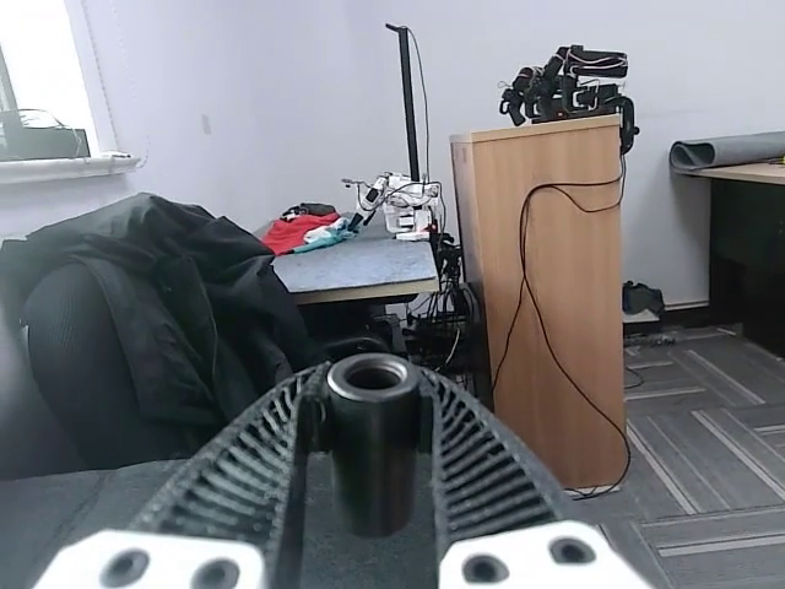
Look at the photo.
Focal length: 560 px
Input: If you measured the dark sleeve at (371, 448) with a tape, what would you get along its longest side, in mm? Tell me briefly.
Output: Roughly 43 millimeters.
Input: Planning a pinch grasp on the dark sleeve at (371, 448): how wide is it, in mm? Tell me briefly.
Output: The dark sleeve at (371, 448): about 20 millimeters.
